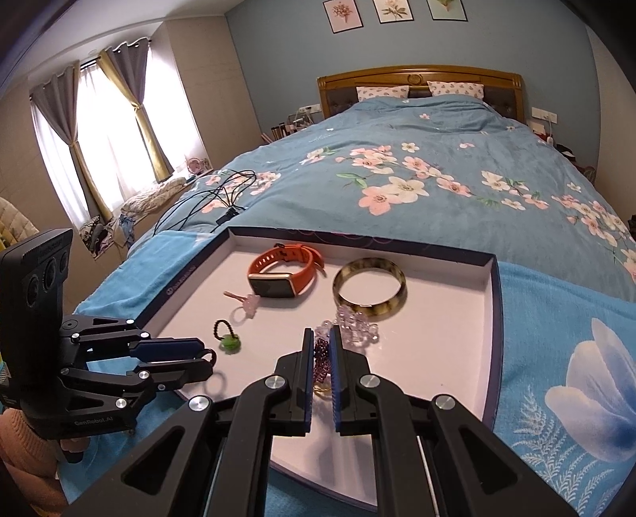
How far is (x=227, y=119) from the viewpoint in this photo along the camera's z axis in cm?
208.8

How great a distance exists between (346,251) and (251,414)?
0.596 feet

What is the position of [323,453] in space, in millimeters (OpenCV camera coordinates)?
(2, 105, 116)

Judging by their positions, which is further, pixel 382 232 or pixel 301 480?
pixel 382 232

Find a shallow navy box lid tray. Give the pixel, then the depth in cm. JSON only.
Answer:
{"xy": [491, 302], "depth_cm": 14.6}

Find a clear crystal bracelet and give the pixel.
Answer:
(356,322)

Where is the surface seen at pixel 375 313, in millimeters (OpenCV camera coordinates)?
(42, 28, 179)

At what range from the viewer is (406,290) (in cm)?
19.3

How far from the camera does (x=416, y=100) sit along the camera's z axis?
4.321ft

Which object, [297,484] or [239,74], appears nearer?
[297,484]

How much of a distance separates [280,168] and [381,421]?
37.95 inches

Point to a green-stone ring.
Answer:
[229, 338]

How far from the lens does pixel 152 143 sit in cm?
173.2

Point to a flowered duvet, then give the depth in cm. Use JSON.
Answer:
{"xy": [398, 179], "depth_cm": 46.8}

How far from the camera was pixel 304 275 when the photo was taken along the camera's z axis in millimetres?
211

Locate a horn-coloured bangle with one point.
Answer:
[370, 288]

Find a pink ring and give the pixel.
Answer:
[247, 302]

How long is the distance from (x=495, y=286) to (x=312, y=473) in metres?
0.173

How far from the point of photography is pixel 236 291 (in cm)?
24.1

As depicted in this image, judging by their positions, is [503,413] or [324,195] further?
[324,195]

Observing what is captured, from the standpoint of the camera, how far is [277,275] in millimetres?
205

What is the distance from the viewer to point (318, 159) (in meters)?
0.663

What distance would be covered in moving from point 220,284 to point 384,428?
0.239 metres
